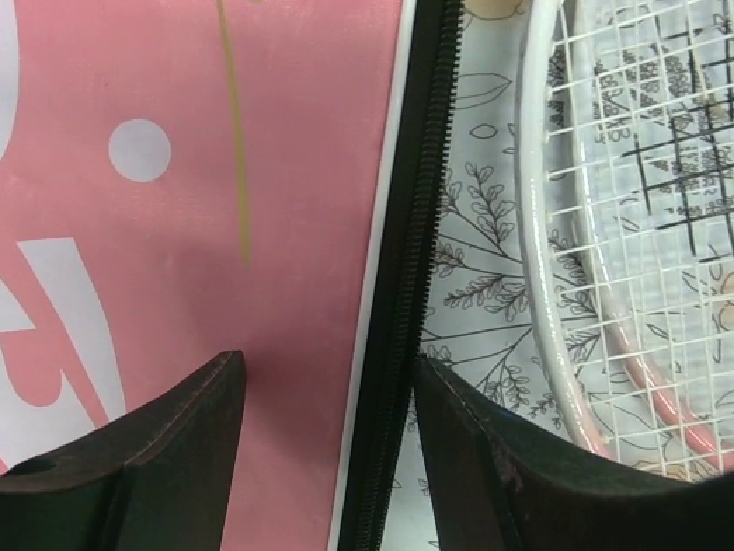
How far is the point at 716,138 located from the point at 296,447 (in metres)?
0.136

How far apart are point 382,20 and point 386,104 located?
0.018 m

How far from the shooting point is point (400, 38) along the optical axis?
130 millimetres

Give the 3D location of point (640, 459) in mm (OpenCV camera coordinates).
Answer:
(77, 52, 156)

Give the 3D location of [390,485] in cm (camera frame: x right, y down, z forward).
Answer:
(0.7, 6.5, 16.9)

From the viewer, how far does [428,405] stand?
136mm

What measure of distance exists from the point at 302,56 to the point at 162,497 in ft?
0.331

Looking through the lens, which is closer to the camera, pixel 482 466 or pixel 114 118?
pixel 482 466

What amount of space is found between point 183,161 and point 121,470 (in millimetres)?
90

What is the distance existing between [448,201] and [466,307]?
1.19 inches

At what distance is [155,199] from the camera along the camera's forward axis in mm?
142

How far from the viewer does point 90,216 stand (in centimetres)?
14.5

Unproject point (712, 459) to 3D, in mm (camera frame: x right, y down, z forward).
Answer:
(95, 51, 153)

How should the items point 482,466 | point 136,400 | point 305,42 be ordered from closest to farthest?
point 482,466 → point 305,42 → point 136,400

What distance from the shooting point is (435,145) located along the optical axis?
0.137 m

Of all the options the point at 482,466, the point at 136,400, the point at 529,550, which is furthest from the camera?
the point at 136,400

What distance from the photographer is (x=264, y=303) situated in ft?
0.488

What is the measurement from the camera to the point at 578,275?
14.7 centimetres

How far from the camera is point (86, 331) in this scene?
156 millimetres

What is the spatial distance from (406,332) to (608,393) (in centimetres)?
5.8

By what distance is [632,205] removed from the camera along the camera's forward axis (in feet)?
0.466
